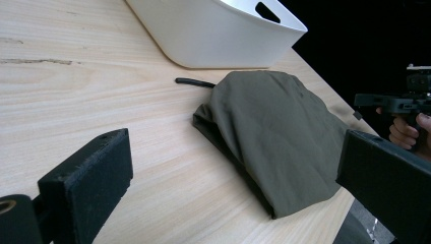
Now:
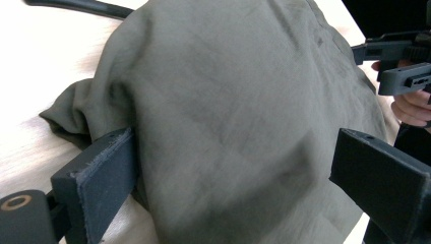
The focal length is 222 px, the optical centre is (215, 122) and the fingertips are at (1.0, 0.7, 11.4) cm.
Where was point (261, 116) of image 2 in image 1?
[276, 117]
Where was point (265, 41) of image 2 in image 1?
[273, 91]
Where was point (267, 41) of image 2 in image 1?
[274, 91]
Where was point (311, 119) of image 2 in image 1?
[300, 122]
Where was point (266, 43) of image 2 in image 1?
[274, 92]
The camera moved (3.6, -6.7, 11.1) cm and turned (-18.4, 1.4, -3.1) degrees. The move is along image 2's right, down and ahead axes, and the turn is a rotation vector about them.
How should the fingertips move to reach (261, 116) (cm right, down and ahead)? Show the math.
In image 1: (276, 117)
Lens distortion: small
Without the rotation = (276, 117) rotated by (18.4, -1.4, 3.1) degrees = (276, 46)
Parallax in y = 46 - 116 = -70 px
Pixels from centre = 46 - 122 = -76 px
Depth = (focal length * move down - pixels from centre * move ahead) / parallax = (222 * (-6.7) - (-76) * 11.1) / (-70) = (-1487.4 - (-843.6)) / (-70) = -643.8 / (-70) = 9.2 cm
Right of the camera = (x - centre x) * depth / focal length = (261 - 215) * 9.2 / 222 = 1.9 cm
Down from the camera = (y - centre y) * depth / focal length = (116 - 122) * 9.2 / 222 = -0.2 cm
From the fingertips = (right, down, depth) - fingertips = (1.9, -0.2, 9.2) - (1.0, 0.7, 11.4) = (0.9, -0.9, -2.2) cm
Would the fingertips close on that exact spot? maybe
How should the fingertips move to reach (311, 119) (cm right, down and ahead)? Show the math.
In image 1: (300, 122)
Lens distortion: small
Without the rotation = (300, 122) rotated by (18.4, -1.4, 3.1) degrees = (300, 53)
Parallax in y = 53 - 119 = -66 px
Pixels from centre = 53 - 122 = -69 px
Depth = (focal length * move down - pixels from centre * move ahead) / parallax = (222 * (-6.7) - (-69) * 11.1) / (-66) = (-1487.4 - (-765.9)) / (-66) = -721.5 / (-66) = 10.9 cm
Right of the camera = (x - centre x) * depth / focal length = (311 - 215) * 10.9 / 222 = 4.7 cm
Down from the camera = (y - centre y) * depth / focal length = (119 - 122) * 10.9 / 222 = -0.1 cm
From the fingertips = (right, down, depth) - fingertips = (4.7, -0.1, 10.9) - (1.0, 0.7, 11.4) = (3.7, -0.8, -0.5) cm
Would the fingertips close on that exact spot? maybe
